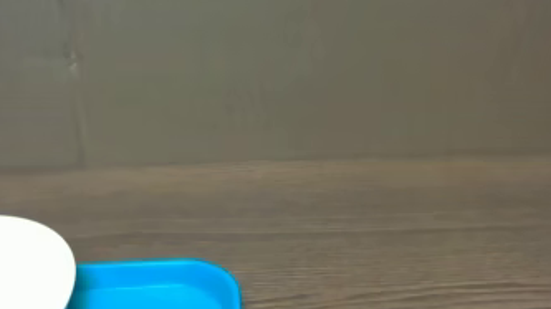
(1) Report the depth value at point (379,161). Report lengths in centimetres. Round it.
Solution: About 62 cm
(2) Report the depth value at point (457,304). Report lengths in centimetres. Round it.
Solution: About 39 cm
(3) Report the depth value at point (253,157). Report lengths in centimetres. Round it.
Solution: About 63 cm
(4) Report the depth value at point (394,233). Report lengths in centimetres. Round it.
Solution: About 47 cm
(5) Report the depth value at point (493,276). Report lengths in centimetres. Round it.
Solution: About 42 cm
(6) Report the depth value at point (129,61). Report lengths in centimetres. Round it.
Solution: About 59 cm
